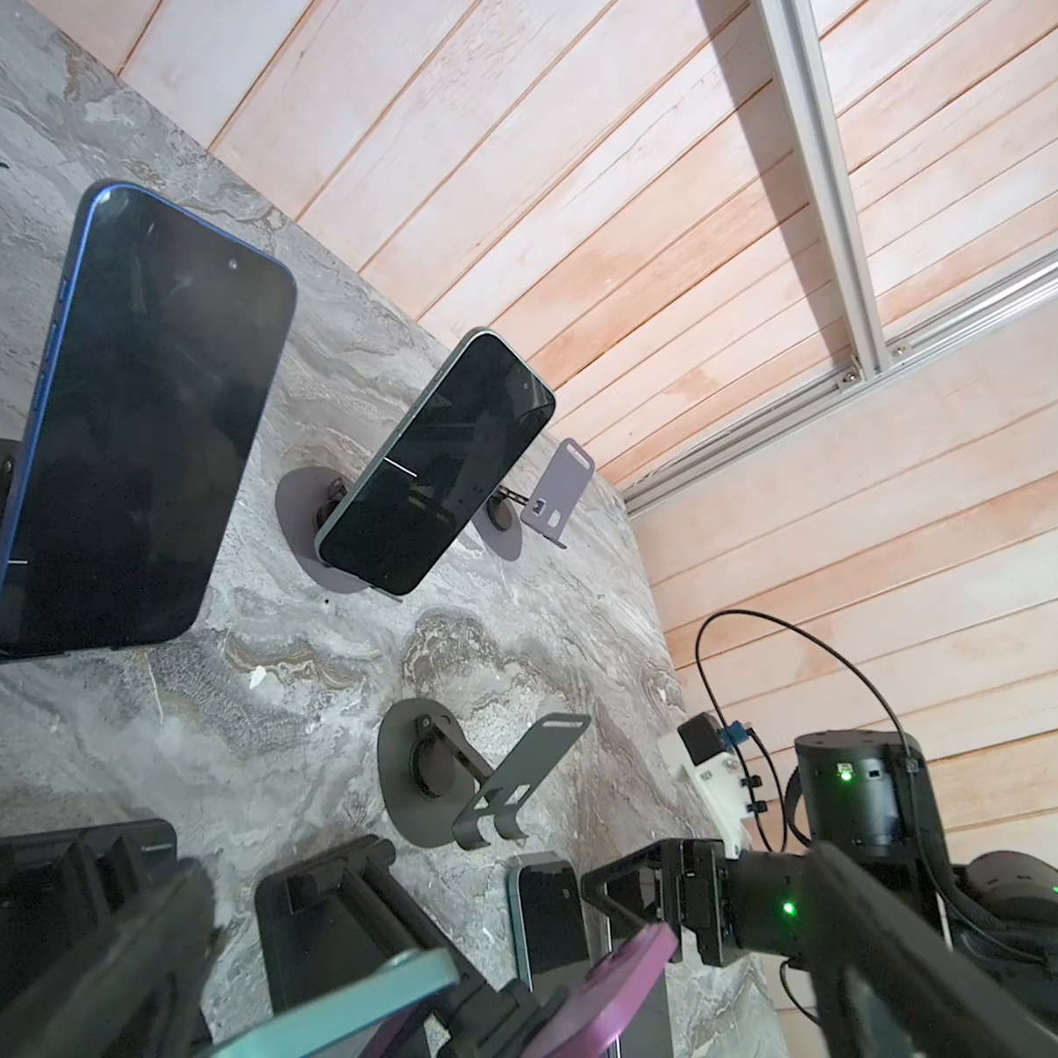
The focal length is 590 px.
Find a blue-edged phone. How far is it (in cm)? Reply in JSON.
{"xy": [176, 302], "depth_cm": 18.4}
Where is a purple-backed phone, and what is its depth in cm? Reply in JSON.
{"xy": [605, 1001], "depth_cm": 18.0}
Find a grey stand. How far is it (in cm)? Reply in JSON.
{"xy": [441, 787], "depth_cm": 35.1}
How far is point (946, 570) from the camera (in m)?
0.688
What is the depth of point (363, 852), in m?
0.270
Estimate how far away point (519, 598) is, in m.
0.525
